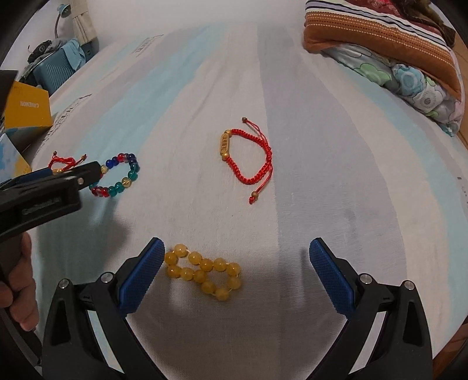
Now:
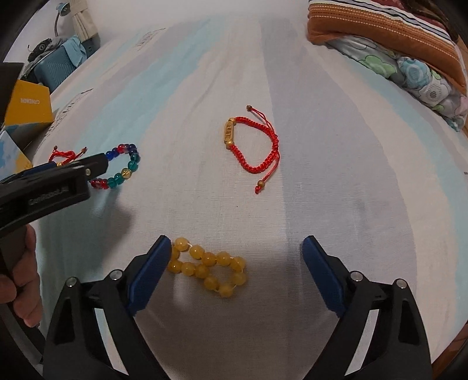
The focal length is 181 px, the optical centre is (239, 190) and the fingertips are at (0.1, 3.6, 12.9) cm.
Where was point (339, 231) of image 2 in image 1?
[328, 239]
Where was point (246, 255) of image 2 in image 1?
[241, 262]
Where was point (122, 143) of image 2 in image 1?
[122, 153]
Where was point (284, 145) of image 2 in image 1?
[277, 157]
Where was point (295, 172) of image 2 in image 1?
[287, 183]
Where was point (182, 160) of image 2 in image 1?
[180, 170]
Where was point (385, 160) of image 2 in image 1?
[376, 169]
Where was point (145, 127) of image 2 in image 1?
[145, 136]
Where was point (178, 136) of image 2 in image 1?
[177, 147]
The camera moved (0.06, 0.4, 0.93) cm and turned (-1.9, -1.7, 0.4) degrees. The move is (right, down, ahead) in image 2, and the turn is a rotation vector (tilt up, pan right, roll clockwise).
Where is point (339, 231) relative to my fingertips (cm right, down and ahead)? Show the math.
In image 1: (328, 239)
Lens distortion: too large to triangulate
Depth by eye ≈ 12.9 cm
Right of the camera ≈ 8.2 cm
Down from the camera ≈ 3.3 cm
From the fingertips = (right, down, depth) − fingertips = (8.2, 3.3, 12.9) − (0.1, 3.6, 12.9) = (8.1, -0.3, 0.0) cm
Between the fingers? no
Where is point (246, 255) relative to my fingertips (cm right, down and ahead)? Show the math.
In image 1: (241, 262)
Lens distortion: small
Corrected for the turn = (241, 262) rotated by (1.9, 1.7, -0.4) degrees = (247, 255)
Parallax in x = 247 − 246 = 1 px, too small to triangulate
Depth by eye ≈ 12.2 cm
Right of the camera ≈ 0.5 cm
Down from the camera ≈ 4.6 cm
From the fingertips = (right, down, depth) − fingertips = (0.5, 4.6, 12.2) − (0.1, 3.6, 12.9) = (0.4, 1.0, -0.7) cm
Between the fingers? yes
